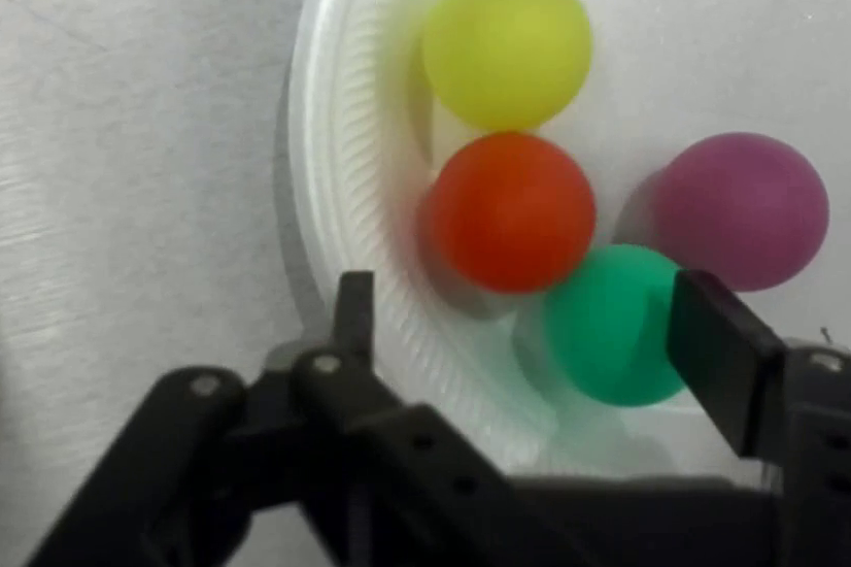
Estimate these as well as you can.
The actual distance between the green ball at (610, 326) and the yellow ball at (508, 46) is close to 6.5 cm.
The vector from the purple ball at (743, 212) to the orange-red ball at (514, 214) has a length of 5.0 cm.
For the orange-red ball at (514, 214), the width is 3.8 cm.
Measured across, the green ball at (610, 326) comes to 2.7 cm.
